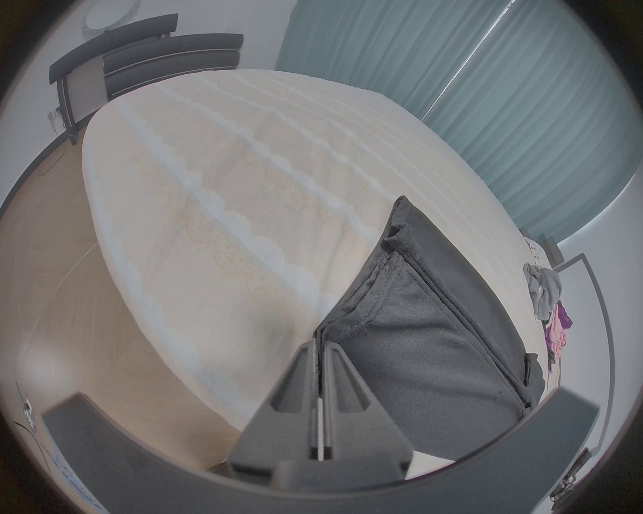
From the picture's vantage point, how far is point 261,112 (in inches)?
7.40

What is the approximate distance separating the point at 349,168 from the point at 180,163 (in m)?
0.17

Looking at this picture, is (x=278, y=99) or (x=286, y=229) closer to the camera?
(x=286, y=229)

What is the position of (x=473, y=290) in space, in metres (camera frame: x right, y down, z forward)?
(0.192, 0.042, 0.174)

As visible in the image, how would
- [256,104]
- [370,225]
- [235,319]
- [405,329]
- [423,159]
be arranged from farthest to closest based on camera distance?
[423,159] → [256,104] → [370,225] → [405,329] → [235,319]

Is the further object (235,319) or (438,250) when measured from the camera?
(438,250)

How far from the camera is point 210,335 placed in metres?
0.08

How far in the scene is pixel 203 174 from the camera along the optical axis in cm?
11.8

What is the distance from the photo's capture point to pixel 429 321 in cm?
13.1

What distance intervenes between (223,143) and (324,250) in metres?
0.15

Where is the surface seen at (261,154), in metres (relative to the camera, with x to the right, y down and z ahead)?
(-0.058, -0.100, 0.150)

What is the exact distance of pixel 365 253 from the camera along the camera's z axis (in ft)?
0.46

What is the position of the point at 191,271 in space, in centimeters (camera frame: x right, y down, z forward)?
(-7.7, 0.9, 8.9)

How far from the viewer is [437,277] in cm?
15.5

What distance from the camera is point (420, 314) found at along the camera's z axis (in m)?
0.13

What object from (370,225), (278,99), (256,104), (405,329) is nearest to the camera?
(405,329)

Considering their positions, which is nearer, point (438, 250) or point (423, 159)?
point (438, 250)

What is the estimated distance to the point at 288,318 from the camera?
3.89 inches

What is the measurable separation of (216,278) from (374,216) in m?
0.15

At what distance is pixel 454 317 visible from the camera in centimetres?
14.4

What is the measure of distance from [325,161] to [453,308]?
0.21 meters

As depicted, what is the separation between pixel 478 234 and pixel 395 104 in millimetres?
1038

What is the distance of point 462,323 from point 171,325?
24.5 cm
